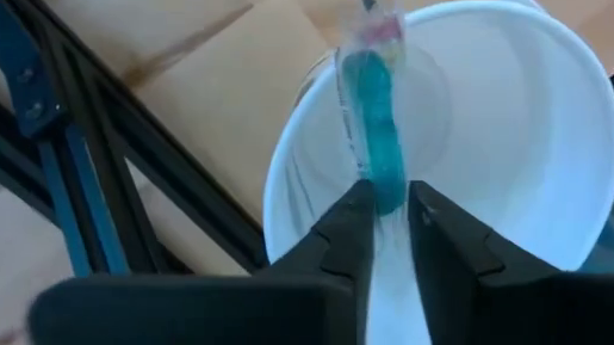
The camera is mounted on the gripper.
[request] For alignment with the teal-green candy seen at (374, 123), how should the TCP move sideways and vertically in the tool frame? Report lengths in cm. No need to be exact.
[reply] left by 1; up by 2
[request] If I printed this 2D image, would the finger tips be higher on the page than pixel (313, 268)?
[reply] yes
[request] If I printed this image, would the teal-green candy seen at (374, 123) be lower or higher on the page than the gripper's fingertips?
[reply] higher
